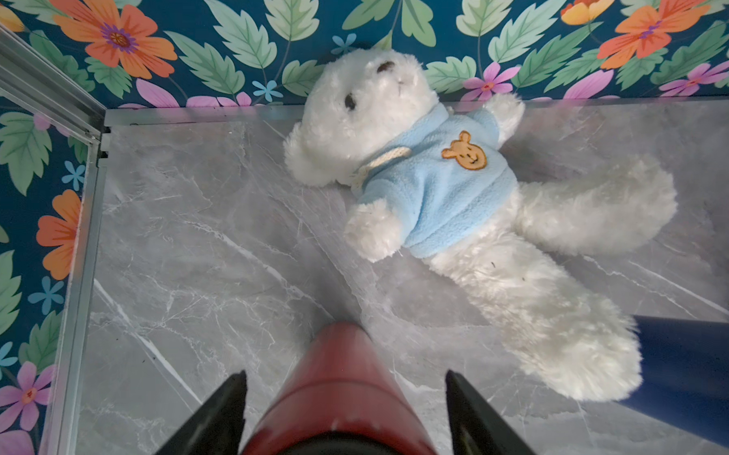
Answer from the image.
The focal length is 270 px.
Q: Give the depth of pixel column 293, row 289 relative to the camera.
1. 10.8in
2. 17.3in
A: 1. 10.8in
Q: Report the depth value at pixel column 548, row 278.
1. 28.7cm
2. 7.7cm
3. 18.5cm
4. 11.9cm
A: 3. 18.5cm
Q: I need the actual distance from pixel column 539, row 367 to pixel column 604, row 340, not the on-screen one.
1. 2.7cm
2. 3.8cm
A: 2. 3.8cm
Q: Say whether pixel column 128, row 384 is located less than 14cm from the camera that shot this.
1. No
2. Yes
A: 1. No
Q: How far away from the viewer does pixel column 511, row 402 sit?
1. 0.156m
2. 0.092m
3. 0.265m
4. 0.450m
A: 3. 0.265m
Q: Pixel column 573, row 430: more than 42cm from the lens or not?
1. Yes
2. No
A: 2. No
